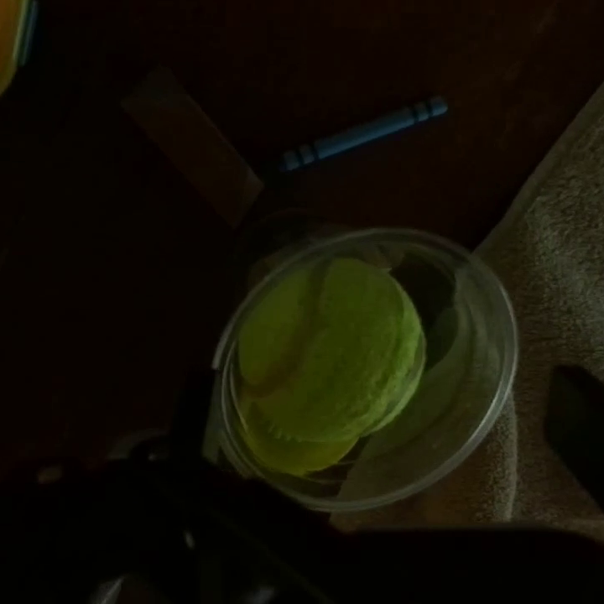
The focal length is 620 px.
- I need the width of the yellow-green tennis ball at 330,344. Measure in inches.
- It's about 2.2 inches across.
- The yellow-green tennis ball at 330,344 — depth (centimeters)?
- The depth is 18.4 centimeters.
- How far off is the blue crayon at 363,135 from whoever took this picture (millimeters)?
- Estimated at 261 millimeters.
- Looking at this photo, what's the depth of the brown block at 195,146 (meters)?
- I'd estimate 0.234 meters.
